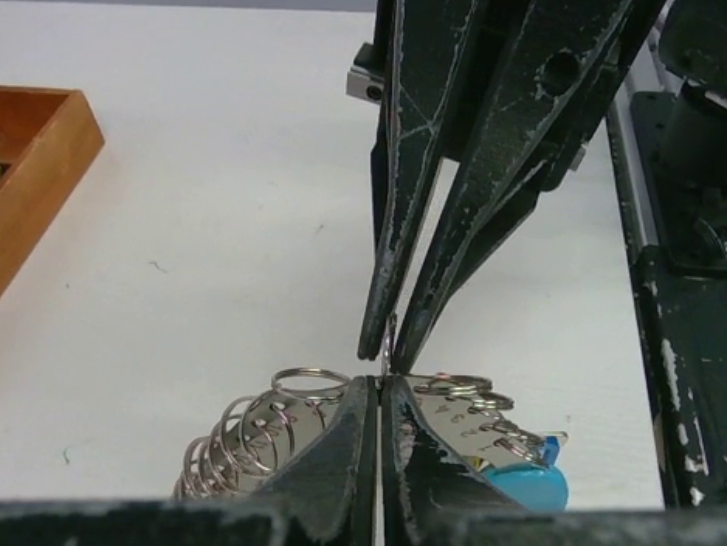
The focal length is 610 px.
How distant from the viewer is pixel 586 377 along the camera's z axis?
0.332 m

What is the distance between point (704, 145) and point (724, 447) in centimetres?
19.9

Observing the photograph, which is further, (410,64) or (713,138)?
(713,138)

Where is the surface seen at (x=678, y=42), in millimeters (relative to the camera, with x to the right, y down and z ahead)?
(185, -136, 355)

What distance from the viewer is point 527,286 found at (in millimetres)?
379

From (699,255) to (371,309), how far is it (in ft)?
1.016

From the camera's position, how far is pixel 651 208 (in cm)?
41.5

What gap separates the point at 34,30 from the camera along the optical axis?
0.644 metres

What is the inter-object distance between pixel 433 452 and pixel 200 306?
0.310 m

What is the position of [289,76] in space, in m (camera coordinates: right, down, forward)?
(-0.067, -0.176, 0.560)

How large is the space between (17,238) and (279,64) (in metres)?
0.282

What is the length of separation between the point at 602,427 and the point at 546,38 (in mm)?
242

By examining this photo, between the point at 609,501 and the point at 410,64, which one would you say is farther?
the point at 609,501

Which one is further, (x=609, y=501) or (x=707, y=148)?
(x=707, y=148)

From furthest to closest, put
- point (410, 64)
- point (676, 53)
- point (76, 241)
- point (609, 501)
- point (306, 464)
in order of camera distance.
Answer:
point (76, 241) → point (676, 53) → point (609, 501) → point (410, 64) → point (306, 464)

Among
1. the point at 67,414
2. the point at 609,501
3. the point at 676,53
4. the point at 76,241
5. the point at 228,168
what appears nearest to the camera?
the point at 609,501

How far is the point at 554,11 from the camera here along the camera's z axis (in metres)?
0.125

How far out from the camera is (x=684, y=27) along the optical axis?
13.69 inches

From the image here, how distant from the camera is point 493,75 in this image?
0.442 feet

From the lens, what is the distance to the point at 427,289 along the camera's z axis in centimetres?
14.7

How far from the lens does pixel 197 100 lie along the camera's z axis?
21.29 inches

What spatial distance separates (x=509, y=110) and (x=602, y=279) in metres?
0.277

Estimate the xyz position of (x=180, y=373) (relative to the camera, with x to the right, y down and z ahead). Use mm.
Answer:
(-105, 58, 349)
